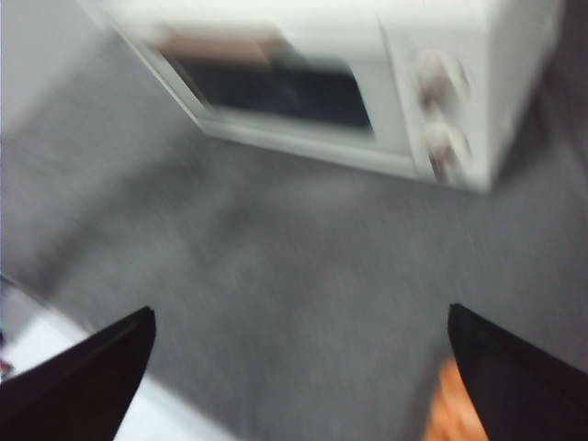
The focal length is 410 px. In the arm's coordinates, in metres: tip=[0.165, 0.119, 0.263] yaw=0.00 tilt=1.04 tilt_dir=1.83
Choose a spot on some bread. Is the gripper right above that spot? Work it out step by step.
Bread: at (455, 413)
Going straight down, the gripper lands at: (431, 437)
Gap right in the image ≈ 0.021 m
Gap up in the image ≈ 0.012 m
Image right, in the arm's axes = (cos(yaw), sin(yaw)) = (cos(0.00), sin(0.00)) = (1.000, 0.000)
Image up, in the arm's axes = (-sin(yaw), cos(yaw)) = (0.000, 1.000)
Move = gap right * image right + gap up * image up = 0.021 * (1.000, 0.000) + 0.012 * (0.000, 1.000) = (0.021, 0.012) m
Target = tip + move = (0.165, 0.119) + (0.021, 0.012) = (0.186, 0.131) m
Length of the move = sqrt(0.021^2 + 0.012^2) = 0.024 m
Lined up (within 0.02 m)? 0.024 >= 0.02, so no
